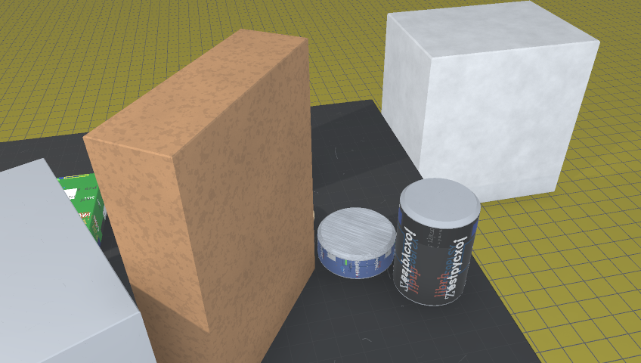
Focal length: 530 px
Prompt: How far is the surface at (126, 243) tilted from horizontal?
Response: 90°

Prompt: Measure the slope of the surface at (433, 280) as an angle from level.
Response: 90°

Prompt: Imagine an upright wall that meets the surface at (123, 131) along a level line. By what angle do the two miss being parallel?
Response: 90°

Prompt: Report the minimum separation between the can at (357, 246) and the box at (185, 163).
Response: 0.009 m

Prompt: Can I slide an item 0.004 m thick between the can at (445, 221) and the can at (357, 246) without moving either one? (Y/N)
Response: Y

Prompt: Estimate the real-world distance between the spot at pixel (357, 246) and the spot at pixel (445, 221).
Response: 0.115 m

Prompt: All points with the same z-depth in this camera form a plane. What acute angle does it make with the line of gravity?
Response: 36°

